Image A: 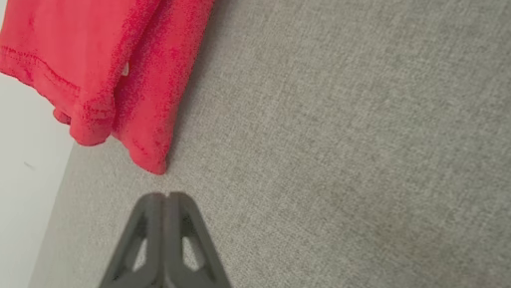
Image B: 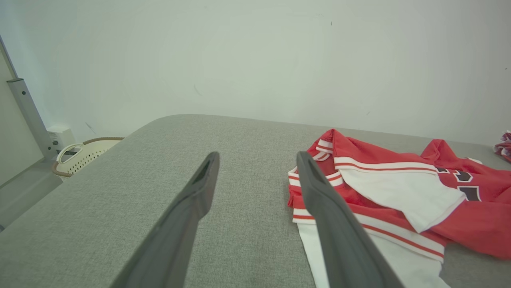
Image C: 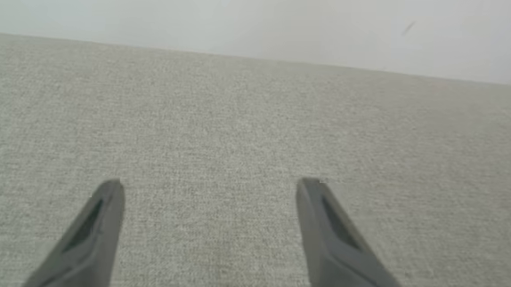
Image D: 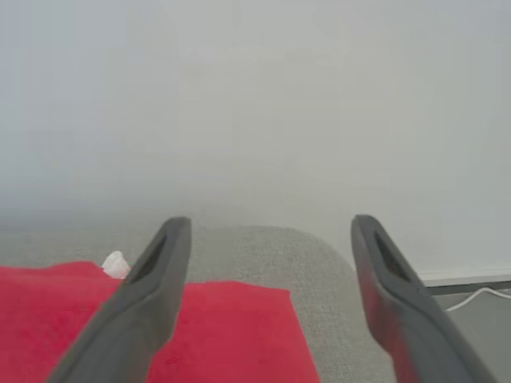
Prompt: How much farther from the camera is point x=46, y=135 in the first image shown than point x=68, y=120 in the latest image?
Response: 14.0 cm

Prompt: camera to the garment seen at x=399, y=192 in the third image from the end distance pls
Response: Roughly 22.9 cm

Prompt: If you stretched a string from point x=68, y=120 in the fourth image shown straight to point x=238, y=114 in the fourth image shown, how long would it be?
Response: Roughly 16.6 cm

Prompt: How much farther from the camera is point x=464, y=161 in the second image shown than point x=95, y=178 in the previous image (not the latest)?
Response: 10.5 cm

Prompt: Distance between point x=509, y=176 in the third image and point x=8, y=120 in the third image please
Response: Roughly 26.9 cm

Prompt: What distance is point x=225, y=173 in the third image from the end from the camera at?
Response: Roughly 27.6 cm

